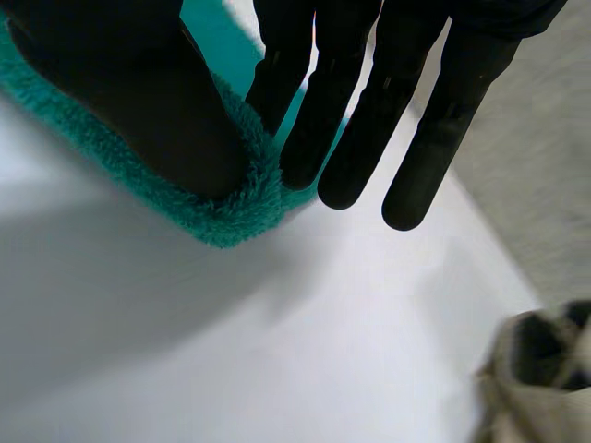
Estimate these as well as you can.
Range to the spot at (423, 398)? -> 22.3 cm
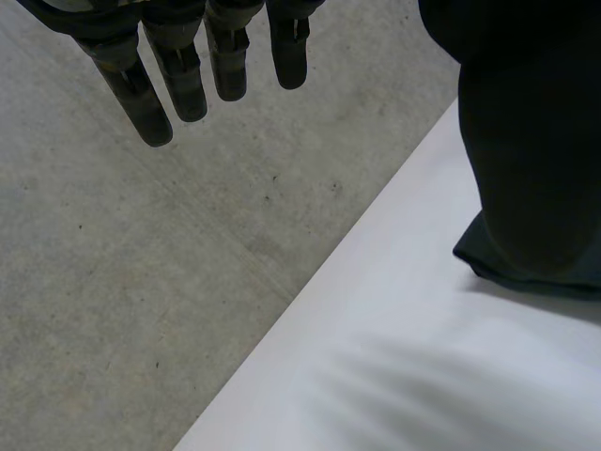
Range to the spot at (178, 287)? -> 56.6 cm
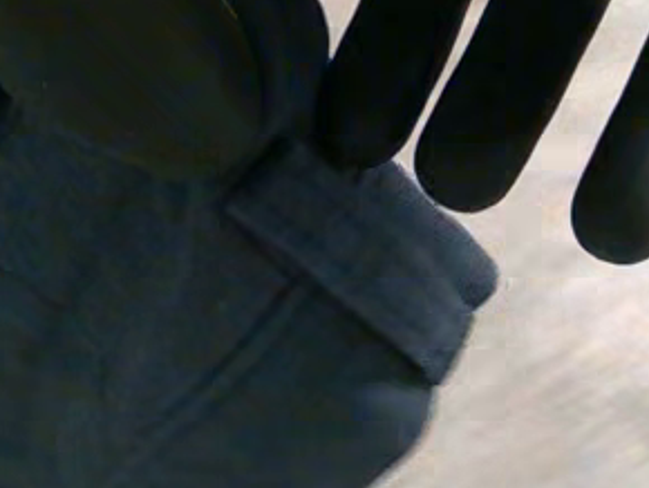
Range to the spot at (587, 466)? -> 54.8 cm
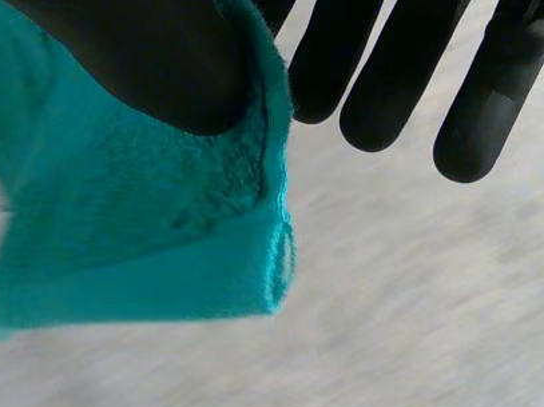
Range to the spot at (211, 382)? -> 51.7 cm
